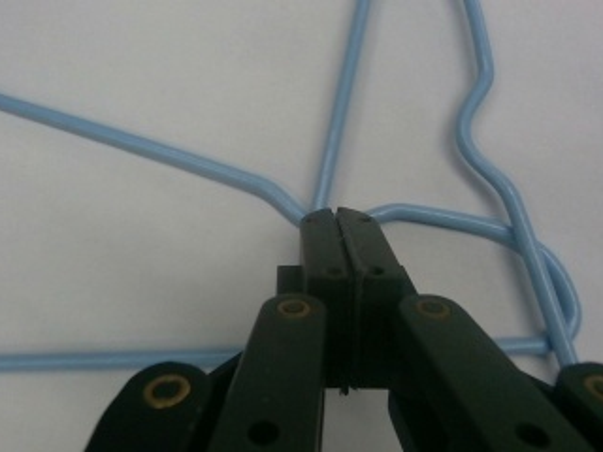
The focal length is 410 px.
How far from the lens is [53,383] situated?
4.49 inches

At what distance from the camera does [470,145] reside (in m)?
0.119

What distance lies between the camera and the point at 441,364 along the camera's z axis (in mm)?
57

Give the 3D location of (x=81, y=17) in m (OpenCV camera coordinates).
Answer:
(-0.077, -0.073, 0.140)

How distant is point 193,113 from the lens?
129 millimetres

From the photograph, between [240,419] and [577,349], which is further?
[577,349]

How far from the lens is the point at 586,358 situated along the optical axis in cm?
10.5

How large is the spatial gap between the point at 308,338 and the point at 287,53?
10.0 cm

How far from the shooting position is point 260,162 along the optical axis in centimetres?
12.4

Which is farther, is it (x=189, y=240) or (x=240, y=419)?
(x=189, y=240)

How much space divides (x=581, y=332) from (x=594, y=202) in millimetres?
36

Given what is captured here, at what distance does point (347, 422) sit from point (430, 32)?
0.387 feet

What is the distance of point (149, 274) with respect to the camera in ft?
0.390

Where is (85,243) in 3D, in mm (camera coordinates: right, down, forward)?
(-65, 5, 123)

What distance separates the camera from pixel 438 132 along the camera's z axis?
12.1 centimetres

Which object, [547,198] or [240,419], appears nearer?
[240,419]

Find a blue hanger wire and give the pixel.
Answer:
(115, 132)

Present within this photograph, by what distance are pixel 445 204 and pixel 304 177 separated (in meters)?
0.041
